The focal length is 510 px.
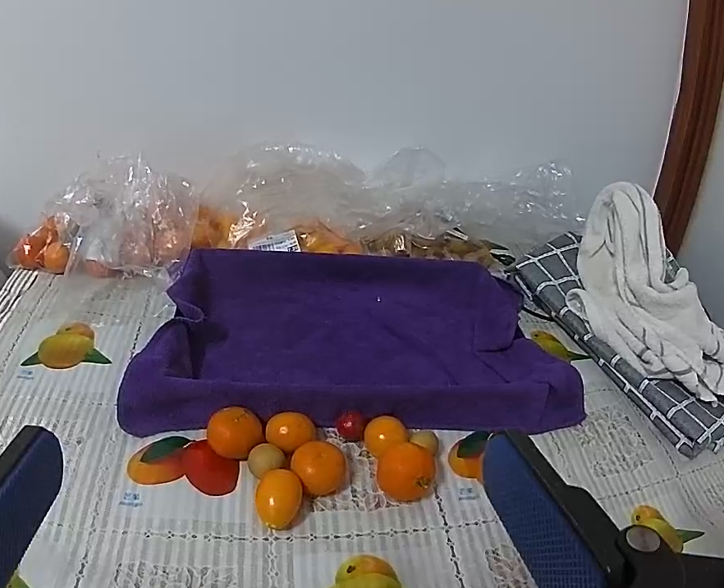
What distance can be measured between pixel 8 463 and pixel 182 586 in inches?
9.43

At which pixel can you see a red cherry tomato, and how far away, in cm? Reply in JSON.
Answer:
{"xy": [350, 424], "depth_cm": 37.6}

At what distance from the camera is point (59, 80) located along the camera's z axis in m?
0.511

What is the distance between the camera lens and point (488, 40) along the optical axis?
1.917ft

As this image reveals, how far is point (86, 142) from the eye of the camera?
1.847 feet

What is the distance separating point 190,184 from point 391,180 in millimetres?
242

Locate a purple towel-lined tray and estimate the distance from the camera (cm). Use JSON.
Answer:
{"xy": [348, 342], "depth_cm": 47.8}

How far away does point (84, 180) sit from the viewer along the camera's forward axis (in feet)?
1.673

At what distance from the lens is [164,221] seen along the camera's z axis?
52.9 cm

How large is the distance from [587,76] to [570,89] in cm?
3.7

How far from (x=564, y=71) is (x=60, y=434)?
73.2 centimetres

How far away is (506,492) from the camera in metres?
0.103

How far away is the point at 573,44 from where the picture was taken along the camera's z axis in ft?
1.974

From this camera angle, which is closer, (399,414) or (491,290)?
(399,414)

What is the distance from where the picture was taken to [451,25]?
0.568 m

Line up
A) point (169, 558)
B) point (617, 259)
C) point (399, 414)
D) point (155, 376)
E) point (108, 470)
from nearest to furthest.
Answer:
point (169, 558), point (108, 470), point (155, 376), point (399, 414), point (617, 259)

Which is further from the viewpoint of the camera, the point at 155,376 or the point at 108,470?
the point at 155,376

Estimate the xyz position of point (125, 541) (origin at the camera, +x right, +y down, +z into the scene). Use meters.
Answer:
(-0.149, 0.166, 0.276)

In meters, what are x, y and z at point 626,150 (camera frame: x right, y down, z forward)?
(0.430, -0.220, 0.702)
